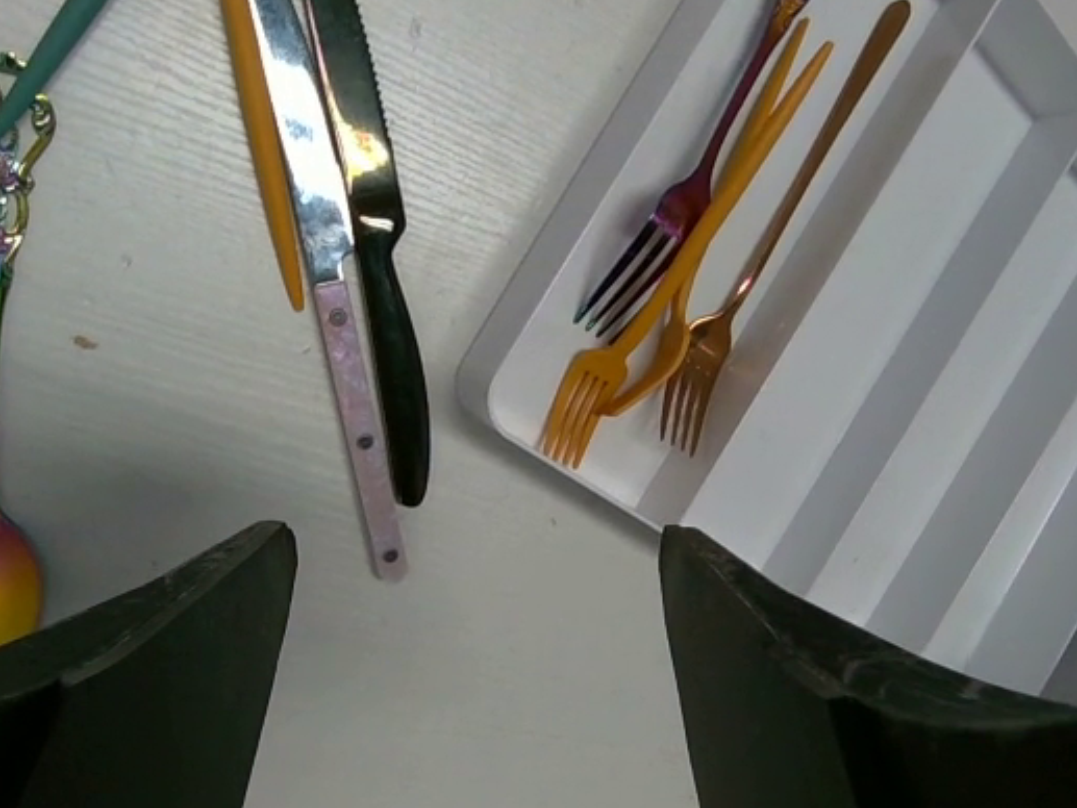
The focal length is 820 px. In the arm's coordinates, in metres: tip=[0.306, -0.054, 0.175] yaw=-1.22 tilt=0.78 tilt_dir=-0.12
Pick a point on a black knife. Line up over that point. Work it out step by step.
Black knife: at (384, 259)
Where the gripper would land: (310, 414)
Error right in the picture ≈ 0.026 m
Error up in the picture ≈ 0.054 m
Picture right, in the arm's axes = (cos(yaw), sin(yaw)) = (cos(-1.22), sin(-1.22)) = (0.344, -0.939)
Picture up, in the arm's axes = (-sin(yaw), cos(yaw)) = (0.939, 0.344)
Move = error right · picture right + error up · picture up = 0.026 · (0.344, -0.939) + 0.054 · (0.939, 0.344) = (0.060, -0.006) m
Goal = tip + move = (0.306, -0.054) + (0.060, -0.006) = (0.366, -0.060) m
Length of the move = √(0.060² + (-0.006)²) = 0.060 m
Lined up before the move (within 0.02 m)? 0.060 ≥ 0.02, so no
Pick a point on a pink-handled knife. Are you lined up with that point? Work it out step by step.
Pink-handled knife: at (342, 340)
Where the gripper would land: (310, 414)
Error right in the picture ≈ 0.011 m
Error up in the picture ≈ 0.026 m
Picture right, in the arm's axes = (cos(yaw), sin(yaw)) = (cos(-1.22), sin(-1.22)) = (0.344, -0.939)
Picture up, in the arm's axes = (-sin(yaw), cos(yaw)) = (0.939, 0.344)
Move = error right · picture right + error up · picture up = 0.011 · (0.344, -0.939) + 0.026 · (0.939, 0.344) = (0.028, -0.001) m
Goal = tip + move = (0.306, -0.054) + (0.028, -0.001) = (0.334, -0.055) m
Length of the move = √(0.028² + (-0.001)²) = 0.028 m
Lined up (within 0.02 m)? 0.028 ≥ 0.02, so no
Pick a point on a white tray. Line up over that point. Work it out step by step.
White tray: at (540, 296)
Where the gripper would land: (310, 414)
Error right in the picture ≈ 0.074 m
Error up in the picture ≈ 0.041 m
Picture right, in the arm's axes = (cos(yaw), sin(yaw)) = (cos(-1.22), sin(-1.22)) = (0.344, -0.939)
Picture up, in the arm's axes = (-sin(yaw), cos(yaw)) = (0.939, 0.344)
Move = error right · picture right + error up · picture up = 0.074 · (0.344, -0.939) + 0.041 · (0.939, 0.344) = (0.064, -0.055) m
Goal = tip + move = (0.306, -0.054) + (0.064, -0.055) = (0.370, -0.109) m
Length of the move = √(0.064² + (-0.055)²) = 0.084 m
Lined up before the move (within 0.02 m)? 0.084 ≥ 0.02, so no
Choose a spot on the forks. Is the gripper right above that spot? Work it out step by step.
Forks: at (663, 292)
Where the gripper would land: (310, 414)
Error right in the picture ≈ 0.128 m
Error up in the picture ≈ 0.042 m
Picture right, in the arm's axes = (cos(yaw), sin(yaw)) = (cos(-1.22), sin(-1.22)) = (0.344, -0.939)
Picture up, in the arm's axes = (-sin(yaw), cos(yaw)) = (0.939, 0.344)
Move = error right · picture right + error up · picture up = 0.128 · (0.344, -0.939) + 0.042 · (0.939, 0.344) = (0.083, -0.106) m
Goal = tip + move = (0.306, -0.054) + (0.083, -0.106) = (0.389, -0.160) m
Length of the move = √(0.083² + (-0.106)²) = 0.135 m
Lined up (within 0.02 m)? 0.135 ≥ 0.02, so no
